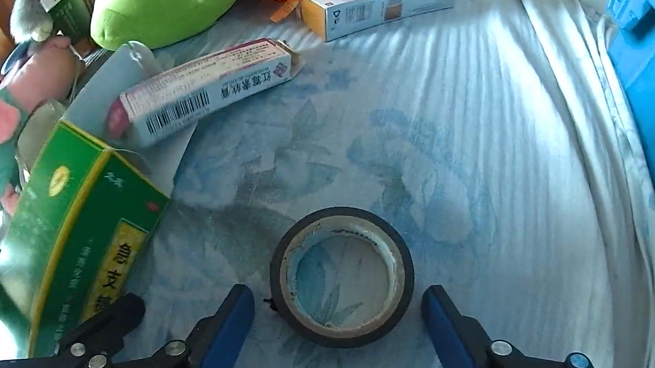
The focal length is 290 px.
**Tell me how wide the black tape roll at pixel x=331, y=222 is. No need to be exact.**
0.06 m.

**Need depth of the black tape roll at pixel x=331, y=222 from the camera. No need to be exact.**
0.13 m.

